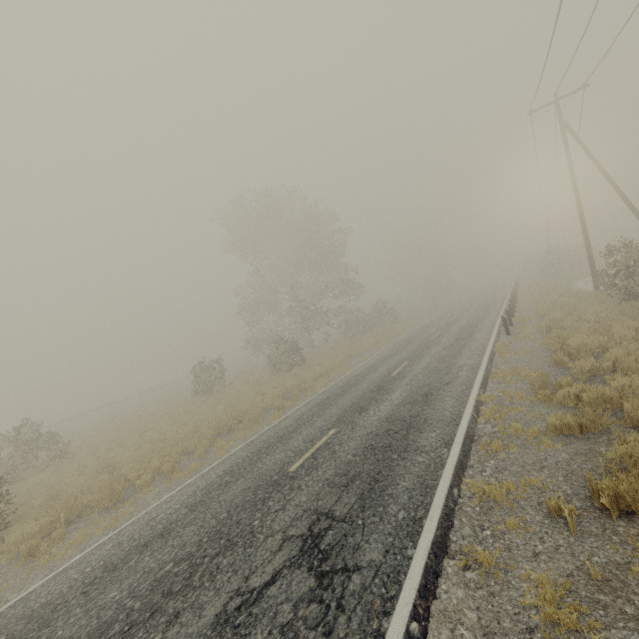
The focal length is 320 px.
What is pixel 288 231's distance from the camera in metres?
33.2

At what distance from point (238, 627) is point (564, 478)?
5267 millimetres

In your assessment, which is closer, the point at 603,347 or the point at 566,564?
the point at 566,564

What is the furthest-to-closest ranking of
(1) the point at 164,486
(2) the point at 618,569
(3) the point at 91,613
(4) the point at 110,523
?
(1) the point at 164,486 → (4) the point at 110,523 → (3) the point at 91,613 → (2) the point at 618,569

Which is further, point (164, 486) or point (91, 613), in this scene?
point (164, 486)

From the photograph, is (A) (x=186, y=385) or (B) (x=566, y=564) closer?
(B) (x=566, y=564)

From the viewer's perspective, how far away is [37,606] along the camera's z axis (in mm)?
5605

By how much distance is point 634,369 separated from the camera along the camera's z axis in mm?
7652

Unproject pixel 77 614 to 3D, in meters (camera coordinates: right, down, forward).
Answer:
(-3.81, 4.64, 5.02)

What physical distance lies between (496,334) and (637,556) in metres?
14.0

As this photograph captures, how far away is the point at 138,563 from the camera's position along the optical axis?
5875mm

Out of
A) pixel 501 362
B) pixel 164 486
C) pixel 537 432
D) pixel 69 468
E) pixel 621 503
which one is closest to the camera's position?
pixel 621 503

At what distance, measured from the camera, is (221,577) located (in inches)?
192

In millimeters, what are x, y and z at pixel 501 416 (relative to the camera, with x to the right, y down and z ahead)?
(4424, 2364, 7758)

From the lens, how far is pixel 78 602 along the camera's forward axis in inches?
209

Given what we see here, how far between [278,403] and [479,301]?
28.2 metres

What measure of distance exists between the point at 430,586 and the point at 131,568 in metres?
5.27

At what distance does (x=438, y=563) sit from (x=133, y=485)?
10.6 metres

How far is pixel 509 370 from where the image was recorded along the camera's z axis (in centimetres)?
1082

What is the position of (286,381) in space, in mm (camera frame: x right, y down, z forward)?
(-2179, 4065, 20812)

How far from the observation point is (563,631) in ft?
10.3
